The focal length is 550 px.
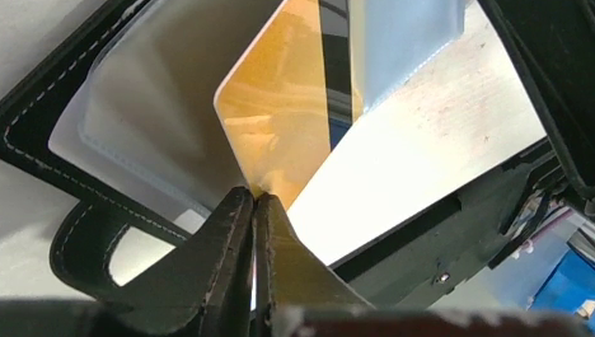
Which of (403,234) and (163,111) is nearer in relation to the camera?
(163,111)

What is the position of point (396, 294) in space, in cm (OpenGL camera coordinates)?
(6.8, -8.7, -38.8)

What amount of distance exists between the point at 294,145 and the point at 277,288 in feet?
0.20

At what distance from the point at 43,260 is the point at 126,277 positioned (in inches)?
1.32

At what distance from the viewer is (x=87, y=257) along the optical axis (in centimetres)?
15.5

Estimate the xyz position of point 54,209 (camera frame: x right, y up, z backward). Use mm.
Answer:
(-63, -10, -139)

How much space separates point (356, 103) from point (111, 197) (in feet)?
0.24

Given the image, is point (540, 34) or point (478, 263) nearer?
point (540, 34)

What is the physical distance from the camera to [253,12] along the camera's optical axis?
0.13m

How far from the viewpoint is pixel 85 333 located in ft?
0.12

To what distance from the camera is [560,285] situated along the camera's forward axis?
932 millimetres

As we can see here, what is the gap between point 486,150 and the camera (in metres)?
0.34

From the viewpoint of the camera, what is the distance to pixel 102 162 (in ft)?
0.41

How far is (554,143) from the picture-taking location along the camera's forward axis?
163mm

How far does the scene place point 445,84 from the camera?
9.65 inches

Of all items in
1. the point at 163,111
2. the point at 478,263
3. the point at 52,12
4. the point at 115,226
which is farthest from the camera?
the point at 478,263

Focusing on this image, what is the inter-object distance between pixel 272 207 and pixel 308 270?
3.8 cm

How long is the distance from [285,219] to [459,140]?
20.0 cm

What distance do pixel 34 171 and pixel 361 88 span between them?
3.59 inches

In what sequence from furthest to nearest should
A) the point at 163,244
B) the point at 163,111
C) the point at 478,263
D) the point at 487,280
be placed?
the point at 487,280, the point at 478,263, the point at 163,244, the point at 163,111

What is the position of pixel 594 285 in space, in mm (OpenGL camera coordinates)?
(476, -187, -910)

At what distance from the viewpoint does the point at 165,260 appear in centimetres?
9.6
